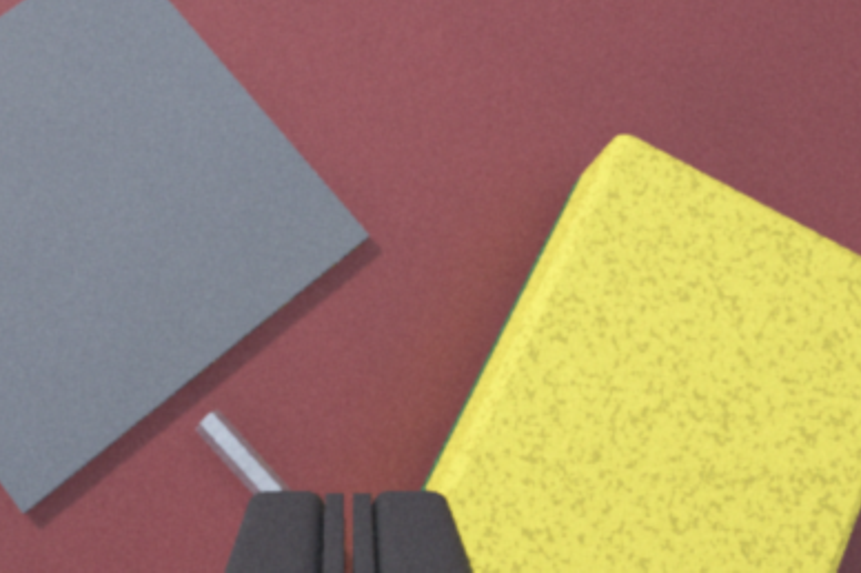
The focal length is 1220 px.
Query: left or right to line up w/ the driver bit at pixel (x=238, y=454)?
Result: left
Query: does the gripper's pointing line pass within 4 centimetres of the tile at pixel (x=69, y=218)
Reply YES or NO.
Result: NO
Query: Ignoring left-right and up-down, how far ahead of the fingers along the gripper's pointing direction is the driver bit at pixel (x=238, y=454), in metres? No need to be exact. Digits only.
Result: 0.07
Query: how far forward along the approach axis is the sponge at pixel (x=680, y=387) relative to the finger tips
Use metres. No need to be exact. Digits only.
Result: 0.06
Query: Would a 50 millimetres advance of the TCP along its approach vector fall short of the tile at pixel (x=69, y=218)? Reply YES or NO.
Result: YES
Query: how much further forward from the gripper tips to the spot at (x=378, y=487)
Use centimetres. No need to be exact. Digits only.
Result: 7
